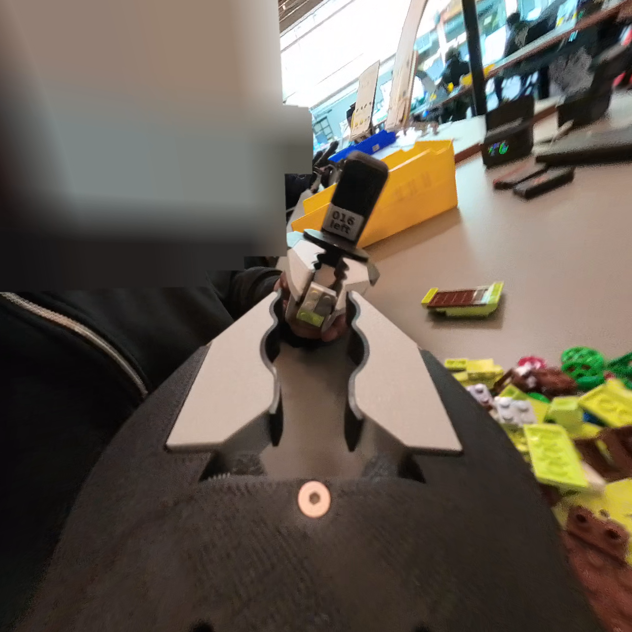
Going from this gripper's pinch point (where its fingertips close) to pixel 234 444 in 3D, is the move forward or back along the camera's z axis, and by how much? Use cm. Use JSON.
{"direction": "back", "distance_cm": 8.9}

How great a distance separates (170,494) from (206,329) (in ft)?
0.796

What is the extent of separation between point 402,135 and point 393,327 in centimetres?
210.4

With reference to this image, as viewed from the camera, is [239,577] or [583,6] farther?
[583,6]

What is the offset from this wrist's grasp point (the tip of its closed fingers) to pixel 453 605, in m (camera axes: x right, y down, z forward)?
(0.020, 0.056, -0.114)

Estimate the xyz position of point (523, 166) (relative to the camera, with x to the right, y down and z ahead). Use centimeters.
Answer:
(32.8, -23.7, 42.0)

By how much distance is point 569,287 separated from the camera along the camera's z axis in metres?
0.214

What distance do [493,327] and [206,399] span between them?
0.752 ft

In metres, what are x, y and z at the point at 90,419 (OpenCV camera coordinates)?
(-0.142, 0.065, 0.167)

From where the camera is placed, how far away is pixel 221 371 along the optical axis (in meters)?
0.083

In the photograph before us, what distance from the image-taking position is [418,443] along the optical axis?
0.063 meters

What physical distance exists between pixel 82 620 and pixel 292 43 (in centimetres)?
672.9

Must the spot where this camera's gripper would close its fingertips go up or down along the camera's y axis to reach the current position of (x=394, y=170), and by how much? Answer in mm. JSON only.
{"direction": "up", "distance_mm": 214}

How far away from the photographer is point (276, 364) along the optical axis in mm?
323

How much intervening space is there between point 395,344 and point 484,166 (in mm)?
615

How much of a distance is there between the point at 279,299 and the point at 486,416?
9.1 centimetres

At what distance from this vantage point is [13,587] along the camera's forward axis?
0.119 metres

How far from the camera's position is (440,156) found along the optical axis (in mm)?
401

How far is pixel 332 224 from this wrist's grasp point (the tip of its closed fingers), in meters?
0.161

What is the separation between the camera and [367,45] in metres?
4.715

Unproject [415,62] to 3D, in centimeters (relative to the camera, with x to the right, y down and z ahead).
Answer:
(36.0, -91.5, 95.8)

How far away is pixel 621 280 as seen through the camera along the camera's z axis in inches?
7.80

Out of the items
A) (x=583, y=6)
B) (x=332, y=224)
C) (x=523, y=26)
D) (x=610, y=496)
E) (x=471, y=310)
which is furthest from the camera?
(x=523, y=26)

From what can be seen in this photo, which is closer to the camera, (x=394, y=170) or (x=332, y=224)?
(x=332, y=224)

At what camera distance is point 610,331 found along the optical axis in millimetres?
173

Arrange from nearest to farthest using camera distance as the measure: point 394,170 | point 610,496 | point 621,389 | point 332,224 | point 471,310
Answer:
point 610,496
point 621,389
point 471,310
point 332,224
point 394,170
